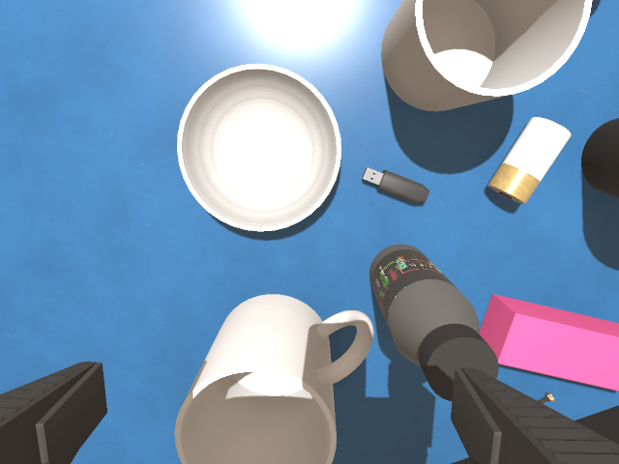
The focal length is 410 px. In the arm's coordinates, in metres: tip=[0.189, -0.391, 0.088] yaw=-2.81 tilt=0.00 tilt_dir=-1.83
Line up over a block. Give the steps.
Block: at (552, 341)
Going straight down, the gripper lands at: (299, 243)
Offset right in the picture: about 0.166 m
Offset up in the picture: about -0.055 m
Picture right, in the arm's axes = (cos(yaw), sin(yaw)) = (cos(-2.81), sin(-2.81)) = (-0.946, -0.326)
Picture up, in the arm's axes = (-sin(yaw), cos(yaw)) = (0.326, -0.946)
Move = offset right * picture right + offset up * picture up = 0.166 * (-0.946, -0.326) + (-0.055) * (0.326, -0.946) = (-0.175, -0.002) m
New position = tip + move = (0.189, -0.391) + (-0.175, -0.002) = (0.014, -0.393) m
Length of the move = sqrt((-0.175)^2 + (-0.002)^2) = 0.175 m
Lined up already (within 0.02 m)? 0.175 >= 0.02, so no
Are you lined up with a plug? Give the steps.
Plug: at (397, 185)
Going straight down, the gripper lands at: (299, 243)
Offset right in the picture: about 0.066 m
Offset up in the picture: about 0.043 m
Picture right, in the arm's axes = (cos(yaw), sin(yaw)) = (cos(-2.81), sin(-2.81)) = (-0.946, -0.326)
Picture up, in the arm's axes = (-sin(yaw), cos(yaw)) = (0.326, -0.946)
Move = offset right * picture right + offset up * picture up = 0.066 * (-0.946, -0.326) + 0.043 * (0.326, -0.946) = (-0.048, -0.062) m
New position = tip + move = (0.189, -0.391) + (-0.048, -0.062) = (0.141, -0.453) m
Length of the move = sqrt((-0.048)^2 + (-0.062)^2) = 0.078 m
Lined up (within 0.02 m)? 0.078 >= 0.02, so no
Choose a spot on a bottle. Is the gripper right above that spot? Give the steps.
Bottle: at (428, 317)
Going straight down, the gripper lands at: (299, 243)
Offset right in the picture: about 0.064 m
Offset up in the picture: about -0.008 m
Picture right, in the arm's axes = (cos(yaw), sin(yaw)) = (cos(-2.81), sin(-2.81)) = (-0.946, -0.326)
Picture up, in the arm's axes = (-sin(yaw), cos(yaw)) = (0.326, -0.946)
Move = offset right * picture right + offset up * picture up = 0.064 * (-0.946, -0.326) + (-0.008) * (0.326, -0.946) = (-0.063, -0.013) m
New position = tip + move = (0.189, -0.391) + (-0.063, -0.013) = (0.126, -0.404) m
Length of the move = sqrt((-0.063)^2 + (-0.013)^2) = 0.064 m
Lined up (within 0.02 m)? 0.064 >= 0.02, so no
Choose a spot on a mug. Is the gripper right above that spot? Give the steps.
Mug: at (268, 401)
Going straight down, the gripper lands at: (299, 243)
Offset right in the picture: about -0.023 m
Offset up in the picture: about -0.119 m
Picture right, in the arm's axes = (cos(yaw), sin(yaw)) = (cos(-2.81), sin(-2.81)) = (-0.946, -0.326)
Picture up, in the arm's axes = (-sin(yaw), cos(yaw)) = (0.326, -0.946)
Move = offset right * picture right + offset up * picture up = -0.023 * (-0.946, -0.326) + (-0.119) * (0.326, -0.946) = (-0.017, 0.120) m
New position = tip + move = (0.189, -0.391) + (-0.017, 0.120) = (0.172, -0.271) m
Length of the move = sqrt((-0.017)^2 + 0.120^2) = 0.121 m
Lined up (within 0.02 m)? 0.121 >= 0.02, so no
